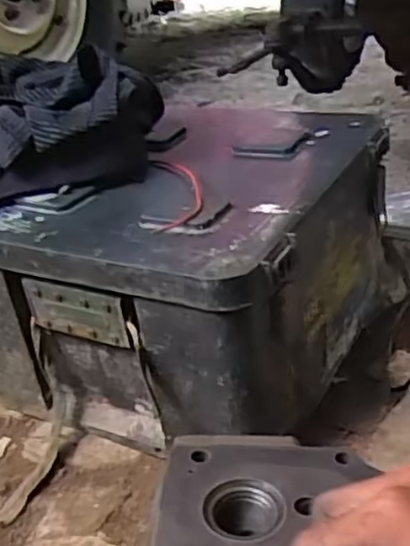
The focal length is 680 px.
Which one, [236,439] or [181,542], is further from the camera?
[236,439]

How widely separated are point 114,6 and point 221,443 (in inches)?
64.55

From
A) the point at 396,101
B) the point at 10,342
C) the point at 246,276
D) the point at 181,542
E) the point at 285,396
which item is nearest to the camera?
the point at 181,542

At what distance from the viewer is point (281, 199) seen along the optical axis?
0.620m

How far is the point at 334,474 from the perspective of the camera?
1.420 feet

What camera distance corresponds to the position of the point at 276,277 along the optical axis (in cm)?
53.5

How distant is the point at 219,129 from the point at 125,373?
12.06 inches

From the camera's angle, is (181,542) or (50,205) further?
(50,205)

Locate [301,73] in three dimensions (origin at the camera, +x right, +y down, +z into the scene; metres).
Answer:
(0.158, -0.322, 1.127)

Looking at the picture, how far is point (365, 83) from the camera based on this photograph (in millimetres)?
2021

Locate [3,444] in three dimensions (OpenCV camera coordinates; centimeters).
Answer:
(-21.5, 18.3, 71.6)

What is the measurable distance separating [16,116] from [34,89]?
14.5 cm

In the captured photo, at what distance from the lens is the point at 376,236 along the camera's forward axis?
783 mm

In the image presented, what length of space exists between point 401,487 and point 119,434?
408 millimetres

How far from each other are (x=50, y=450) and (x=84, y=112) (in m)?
0.337

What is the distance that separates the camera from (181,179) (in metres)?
0.686

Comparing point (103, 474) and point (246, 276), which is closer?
point (246, 276)

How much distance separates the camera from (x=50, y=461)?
2.195 ft

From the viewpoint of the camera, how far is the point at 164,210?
619 mm

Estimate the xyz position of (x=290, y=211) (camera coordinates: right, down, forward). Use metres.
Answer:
(0.074, -0.052, 0.589)

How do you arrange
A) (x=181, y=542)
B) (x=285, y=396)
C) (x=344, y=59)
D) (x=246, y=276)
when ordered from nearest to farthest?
1. (x=181, y=542)
2. (x=246, y=276)
3. (x=285, y=396)
4. (x=344, y=59)

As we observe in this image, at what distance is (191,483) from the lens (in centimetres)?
43.0

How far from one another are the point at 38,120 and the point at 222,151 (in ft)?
0.634
